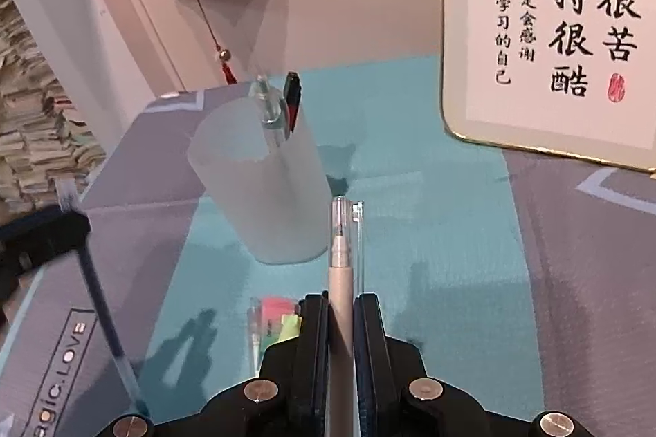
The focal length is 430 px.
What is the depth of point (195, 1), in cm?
62.9
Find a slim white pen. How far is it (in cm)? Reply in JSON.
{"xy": [340, 278], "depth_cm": 12.5}
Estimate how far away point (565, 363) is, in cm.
19.3
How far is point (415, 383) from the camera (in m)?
0.08
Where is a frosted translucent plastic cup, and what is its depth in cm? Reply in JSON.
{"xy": [274, 196], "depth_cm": 24.2}
